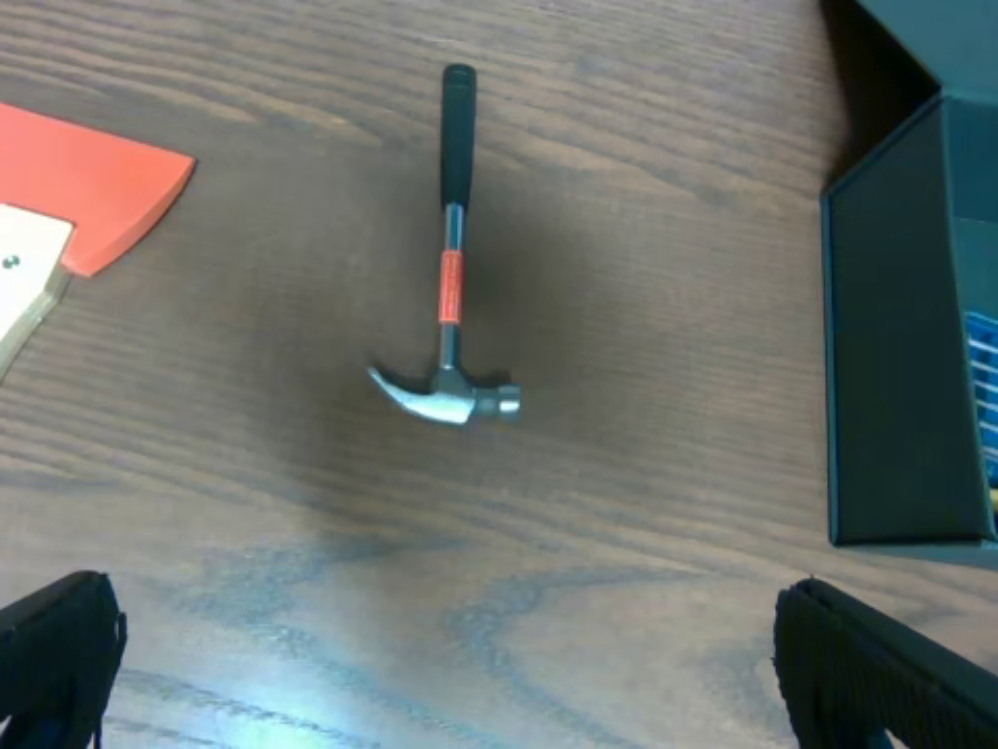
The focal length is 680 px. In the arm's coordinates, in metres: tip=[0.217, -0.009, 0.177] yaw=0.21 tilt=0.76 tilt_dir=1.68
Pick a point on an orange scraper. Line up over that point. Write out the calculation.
Orange scraper: pixel (73, 188)
Where the gripper would land: (400, 594)
Offset right in the image ≈ -0.153 m
Offset up in the image ≈ 0.172 m
Image right, in the arm's axes = (cos(yaw), sin(yaw)) = (cos(0.21), sin(0.21)) = (0.978, 0.208)
Image up, in the arm's axes = (-sin(yaw), cos(yaw)) = (-0.208, 0.978)
Move = offset right × image right + offset up × image up = -0.153 × (0.978, 0.208) + 0.172 × (-0.208, 0.978) = (-0.185, 0.136) m
Goal = tip + move = (0.217, -0.009) + (-0.185, 0.136) = (0.032, 0.127) m
Distance to move = √((-0.185)² + 0.136²) = 0.230 m
Lined up before the move (within 0.02 m)? 0.230 ≥ 0.02, so no
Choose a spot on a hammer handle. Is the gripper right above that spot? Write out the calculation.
Hammer handle: pixel (460, 75)
Where the gripper would land: (400, 594)
Offset right in the image ≈ 0.021 m
Offset up in the image ≈ 0.248 m
Image right, in the arm's axes = (cos(yaw), sin(yaw)) = (cos(0.21), sin(0.21)) = (0.978, 0.208)
Image up, in the arm's axes = (-sin(yaw), cos(yaw)) = (-0.208, 0.978)
Move = offset right × image right + offset up × image up = 0.021 × (0.978, 0.208) + 0.248 × (-0.208, 0.978) = (-0.031, 0.247) m
Goal = tip + move = (0.217, -0.009) + (-0.031, 0.247) = (0.186, 0.238) m
Distance to move = √((-0.031)² + 0.247²) = 0.249 m
Lined up (within 0.02 m)? 0.249 ≥ 0.02, so no
